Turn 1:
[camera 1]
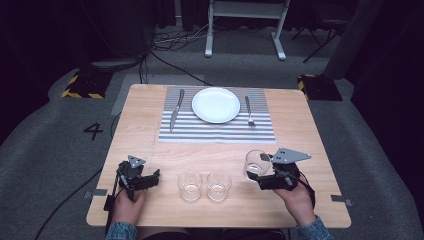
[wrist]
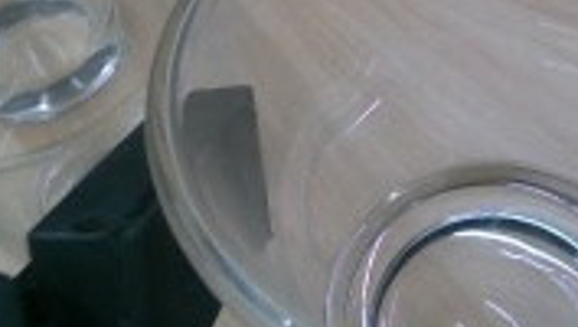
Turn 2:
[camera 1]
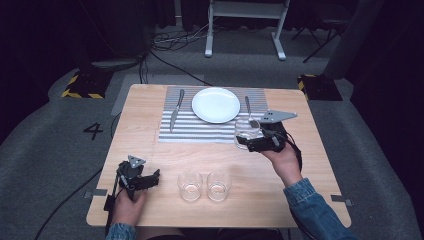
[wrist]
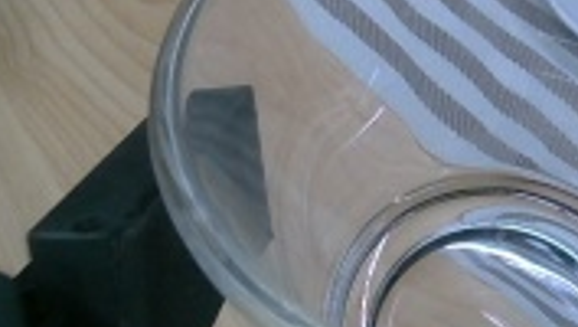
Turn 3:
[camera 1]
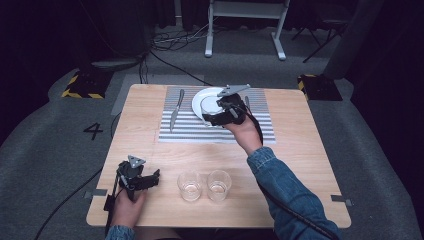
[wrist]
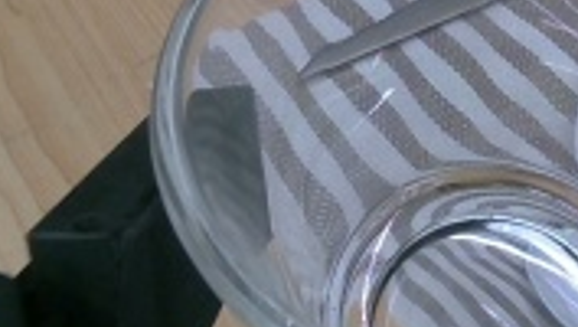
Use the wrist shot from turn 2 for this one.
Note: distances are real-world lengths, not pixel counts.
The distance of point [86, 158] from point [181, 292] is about 243 millimeters.
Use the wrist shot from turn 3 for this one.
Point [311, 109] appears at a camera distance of 120 millimeters.
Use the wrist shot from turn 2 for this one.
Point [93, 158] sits 314 millimeters from the camera.
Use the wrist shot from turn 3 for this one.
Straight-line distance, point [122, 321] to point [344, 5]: 61 millimeters.
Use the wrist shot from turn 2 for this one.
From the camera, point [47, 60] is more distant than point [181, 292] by 267 millimeters.
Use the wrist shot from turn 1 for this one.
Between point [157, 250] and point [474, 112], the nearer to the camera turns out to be point [157, 250].
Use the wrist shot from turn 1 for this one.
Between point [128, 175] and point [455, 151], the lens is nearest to point [128, 175].
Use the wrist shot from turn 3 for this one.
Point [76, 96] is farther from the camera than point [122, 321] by 260 millimeters.
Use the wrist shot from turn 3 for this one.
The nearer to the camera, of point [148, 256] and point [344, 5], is point [148, 256].
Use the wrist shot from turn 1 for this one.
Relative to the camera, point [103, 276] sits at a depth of 71 millimeters.
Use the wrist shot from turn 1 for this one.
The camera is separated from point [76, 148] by 146 millimeters.
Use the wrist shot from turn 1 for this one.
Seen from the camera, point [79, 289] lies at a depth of 72 millimeters.
